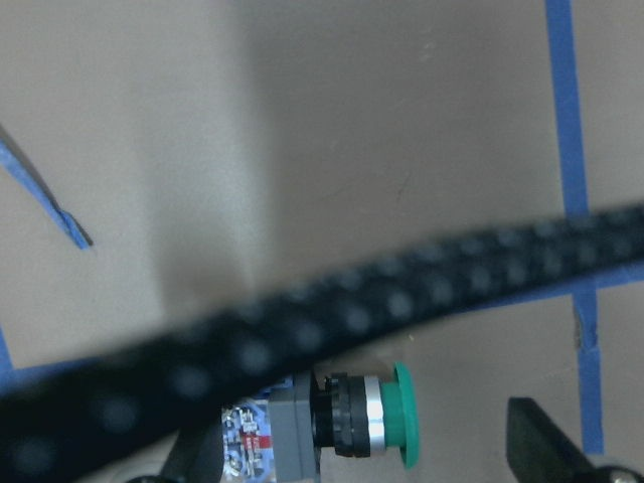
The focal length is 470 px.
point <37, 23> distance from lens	0.168 m
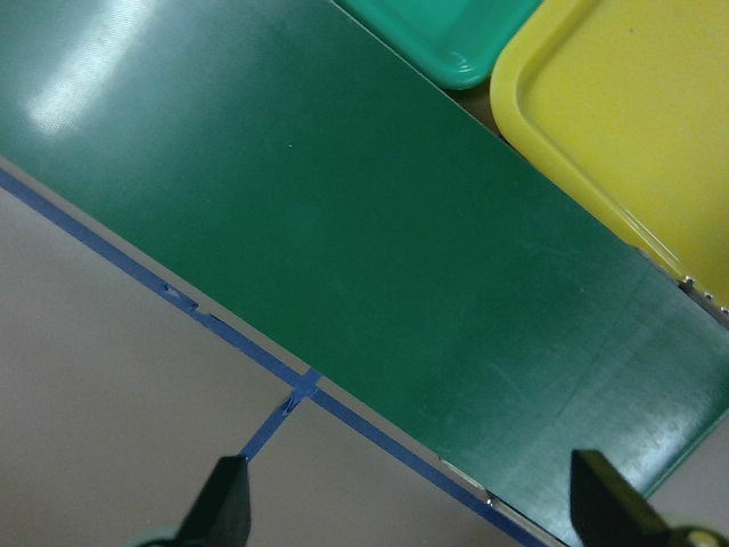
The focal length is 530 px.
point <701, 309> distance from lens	0.274 m
